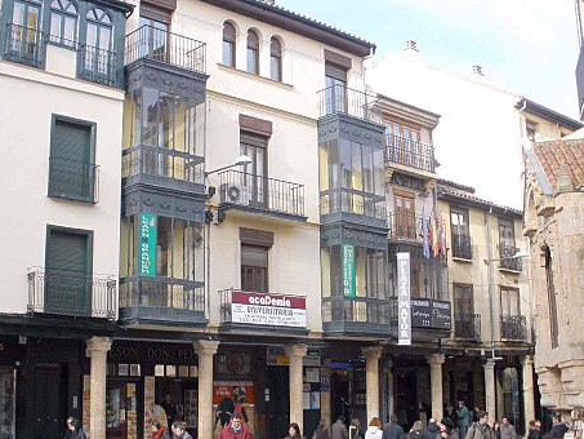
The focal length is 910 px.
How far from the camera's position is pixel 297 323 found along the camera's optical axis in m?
29.3

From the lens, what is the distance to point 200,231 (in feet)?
90.8

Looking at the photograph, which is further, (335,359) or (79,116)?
(335,359)

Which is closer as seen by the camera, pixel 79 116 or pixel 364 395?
pixel 79 116

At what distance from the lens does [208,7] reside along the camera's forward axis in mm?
29371

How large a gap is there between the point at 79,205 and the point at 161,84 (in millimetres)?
4412

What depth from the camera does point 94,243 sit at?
25013 mm

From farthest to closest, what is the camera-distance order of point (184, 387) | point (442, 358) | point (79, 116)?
point (442, 358) → point (184, 387) → point (79, 116)

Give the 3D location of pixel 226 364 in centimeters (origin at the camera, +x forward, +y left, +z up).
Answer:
(3093, 224, -494)

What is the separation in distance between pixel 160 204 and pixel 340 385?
41.4 ft

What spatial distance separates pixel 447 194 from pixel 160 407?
1622cm

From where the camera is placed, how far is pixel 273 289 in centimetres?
2993

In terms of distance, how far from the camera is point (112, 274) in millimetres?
25240

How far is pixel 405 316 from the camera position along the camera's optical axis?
32332 mm

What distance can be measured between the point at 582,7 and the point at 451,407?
22103 millimetres

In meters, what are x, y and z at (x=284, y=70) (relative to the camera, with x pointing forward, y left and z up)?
(31.54, 0.27, 5.15)

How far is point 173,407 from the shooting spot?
2973cm

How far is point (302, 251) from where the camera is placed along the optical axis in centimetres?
3089

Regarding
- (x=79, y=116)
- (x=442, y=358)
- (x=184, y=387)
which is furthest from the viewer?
(x=442, y=358)

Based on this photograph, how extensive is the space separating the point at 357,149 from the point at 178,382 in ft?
33.4

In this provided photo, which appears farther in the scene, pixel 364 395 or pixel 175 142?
pixel 364 395

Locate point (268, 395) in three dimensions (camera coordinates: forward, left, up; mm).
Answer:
(32072, 820, -6206)

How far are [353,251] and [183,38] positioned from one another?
9.25 metres
